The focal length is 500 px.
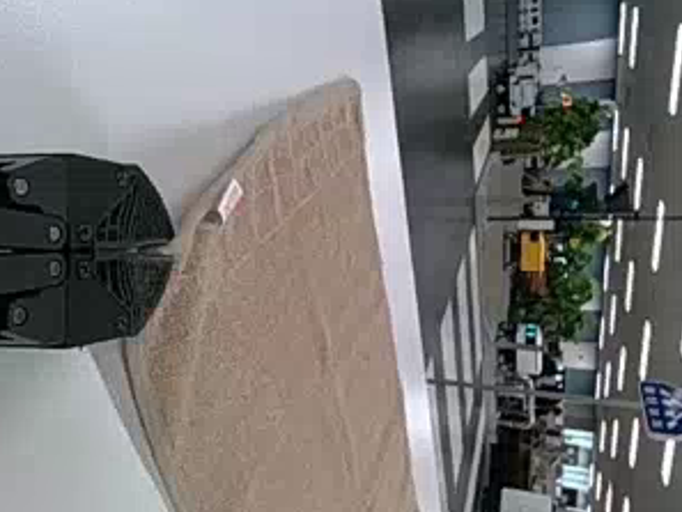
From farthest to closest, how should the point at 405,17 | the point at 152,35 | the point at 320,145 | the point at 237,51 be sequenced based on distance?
the point at 405,17 > the point at 320,145 > the point at 237,51 > the point at 152,35

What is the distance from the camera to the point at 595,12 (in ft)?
41.65

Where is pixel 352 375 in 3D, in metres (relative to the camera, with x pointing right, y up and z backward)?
(0.011, -0.114, -0.476)

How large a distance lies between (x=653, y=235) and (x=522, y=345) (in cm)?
323.7

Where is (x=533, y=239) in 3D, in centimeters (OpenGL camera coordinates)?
(363.9, 30.6, -938.9)

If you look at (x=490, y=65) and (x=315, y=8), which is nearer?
(x=315, y=8)

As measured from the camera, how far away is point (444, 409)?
5034 mm

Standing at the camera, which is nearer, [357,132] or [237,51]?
[237,51]

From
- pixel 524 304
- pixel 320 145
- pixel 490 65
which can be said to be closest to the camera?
pixel 320 145

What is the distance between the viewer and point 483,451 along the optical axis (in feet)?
25.28

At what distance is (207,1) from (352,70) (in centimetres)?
20.8

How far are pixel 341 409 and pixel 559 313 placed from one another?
1086.4 centimetres

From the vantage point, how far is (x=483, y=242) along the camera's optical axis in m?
7.25

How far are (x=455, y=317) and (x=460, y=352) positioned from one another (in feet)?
1.59

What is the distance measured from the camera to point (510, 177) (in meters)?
9.17

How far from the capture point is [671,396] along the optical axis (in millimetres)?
3148

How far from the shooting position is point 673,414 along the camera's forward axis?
3.02 m

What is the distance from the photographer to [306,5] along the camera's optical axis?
0.39m

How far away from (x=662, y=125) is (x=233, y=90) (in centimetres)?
955.5

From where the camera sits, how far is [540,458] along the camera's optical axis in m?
9.26

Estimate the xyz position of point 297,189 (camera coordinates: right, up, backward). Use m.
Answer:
(-0.033, 0.050, -0.373)

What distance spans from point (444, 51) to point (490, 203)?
10.072 feet

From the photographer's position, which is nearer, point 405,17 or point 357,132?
point 357,132
